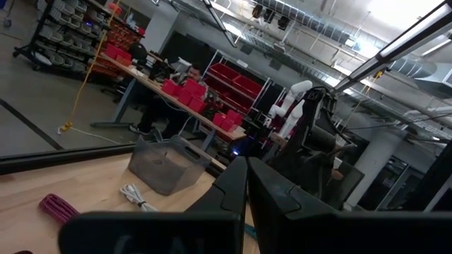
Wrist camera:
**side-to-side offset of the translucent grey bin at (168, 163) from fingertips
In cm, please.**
Maybe 14.1 centimetres to the left.

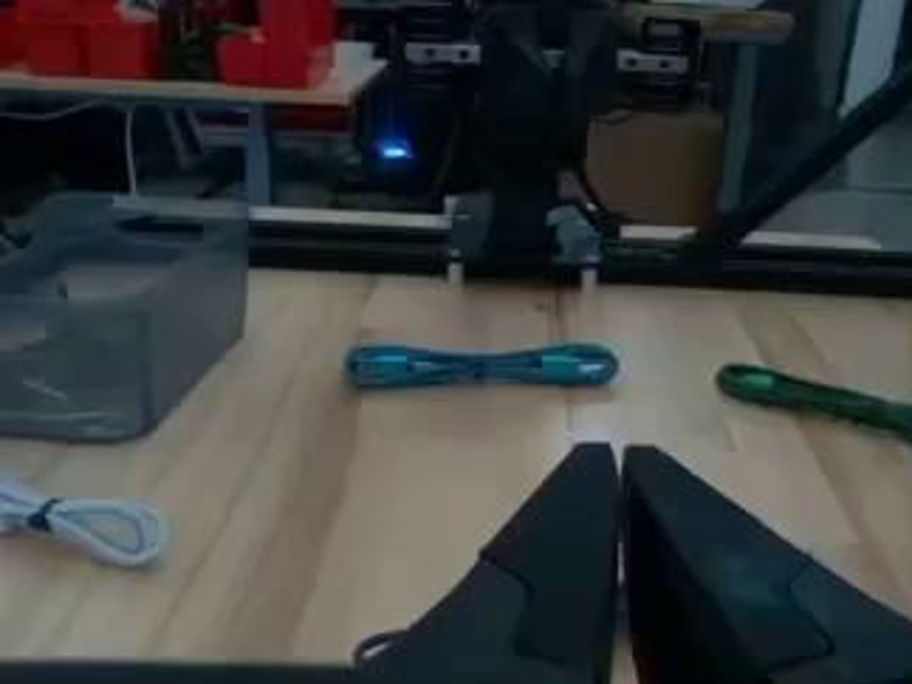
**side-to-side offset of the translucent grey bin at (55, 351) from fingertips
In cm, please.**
Maybe 25.8 centimetres to the left.

